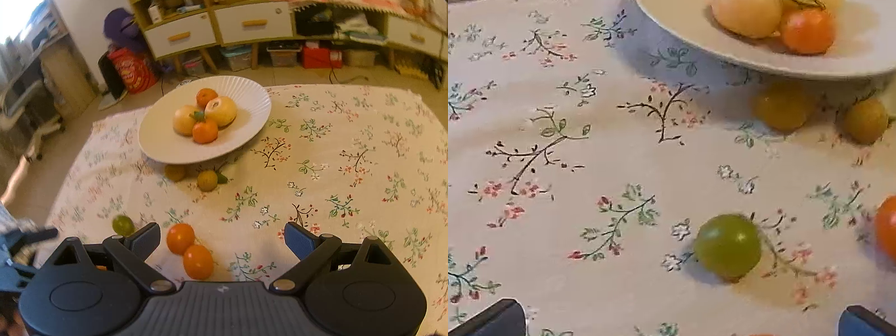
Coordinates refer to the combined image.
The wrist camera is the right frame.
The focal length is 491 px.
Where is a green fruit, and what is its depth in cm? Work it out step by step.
Location: (729, 246)
Opposite edges: (701, 227), (757, 264)
Size in pixels = √((757 - 701)² + (264 - 227)²) = 67 px
Physical size ≈ 3.0 cm
Distance from the camera = focal length · physical size / size in pixels = 491 · 3.0 / 67 = 22.0 cm
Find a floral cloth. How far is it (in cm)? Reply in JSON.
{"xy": [539, 152], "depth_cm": 26.3}
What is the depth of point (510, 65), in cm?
30.4
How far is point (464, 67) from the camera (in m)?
0.31
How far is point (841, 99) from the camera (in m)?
0.30
